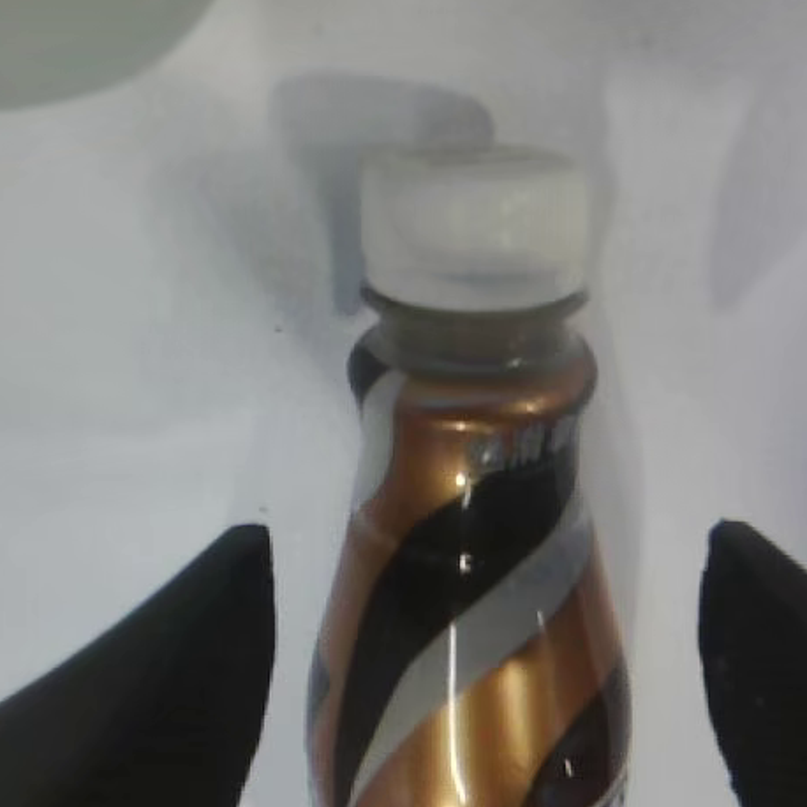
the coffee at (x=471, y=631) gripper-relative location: left by 0.002 metres, down by 0.005 metres, back by 0.003 metres
